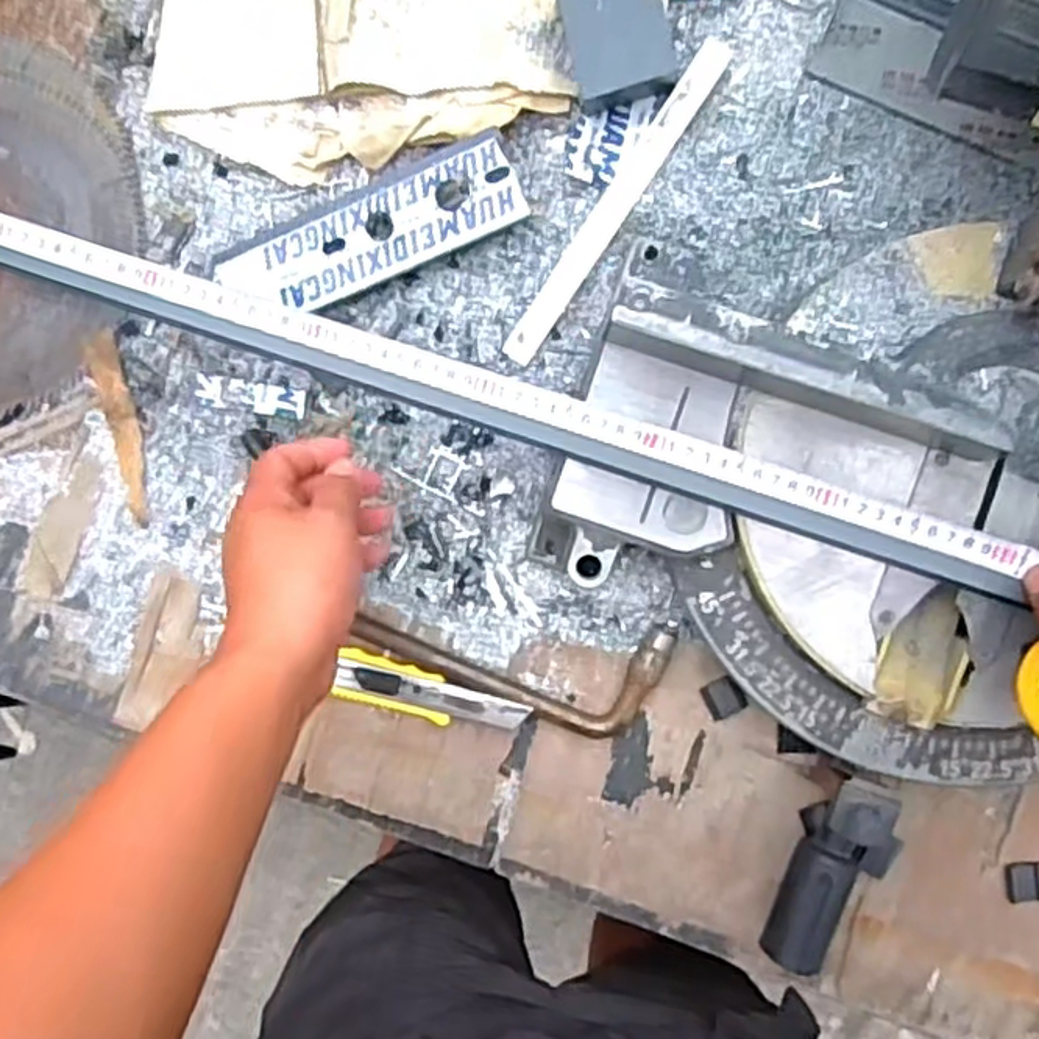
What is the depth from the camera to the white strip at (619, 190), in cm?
62.4
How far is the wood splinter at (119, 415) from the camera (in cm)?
66.1
